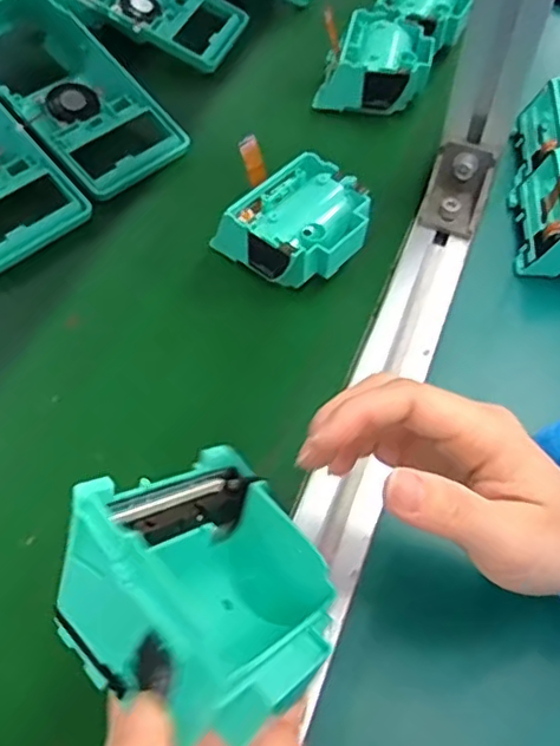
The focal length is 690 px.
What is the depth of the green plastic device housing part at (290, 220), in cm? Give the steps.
Edges: (247, 192), (357, 253)
Real size: about 7.4 cm
Apparent size = sqrt((357 - 247)^2 + (253 - 192)^2) = 126 px
Distance = focal length * real size / apparent size = 690 * 7.4 / 126 = 40.5 cm
